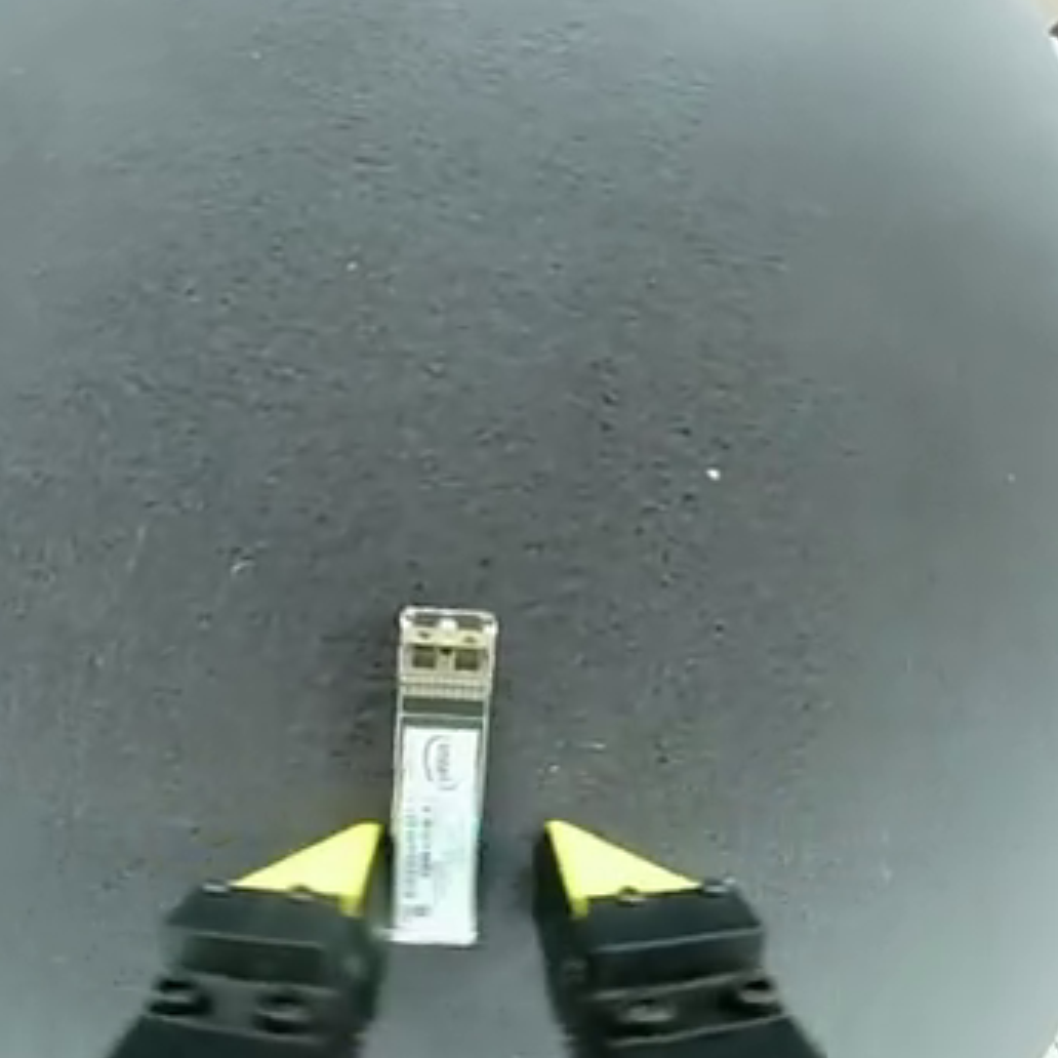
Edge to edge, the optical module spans 1.4 cm.
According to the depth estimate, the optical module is 9.6 cm from the camera.
